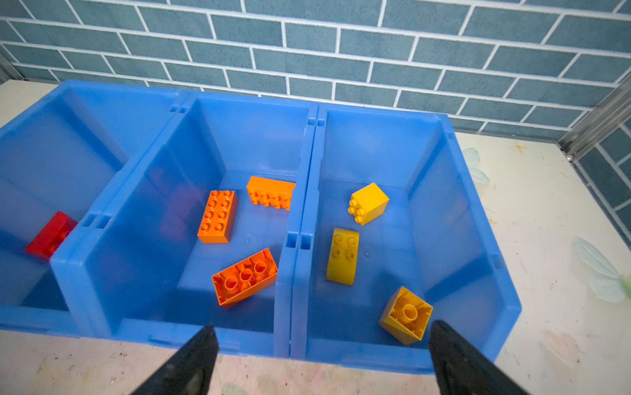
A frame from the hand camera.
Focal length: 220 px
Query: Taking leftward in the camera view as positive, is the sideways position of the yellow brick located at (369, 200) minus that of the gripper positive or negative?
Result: negative
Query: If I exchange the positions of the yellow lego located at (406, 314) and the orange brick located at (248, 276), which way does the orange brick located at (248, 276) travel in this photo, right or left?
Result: right
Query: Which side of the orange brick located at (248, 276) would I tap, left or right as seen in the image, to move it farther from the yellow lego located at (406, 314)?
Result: right
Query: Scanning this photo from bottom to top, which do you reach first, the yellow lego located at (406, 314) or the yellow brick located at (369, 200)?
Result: the yellow lego
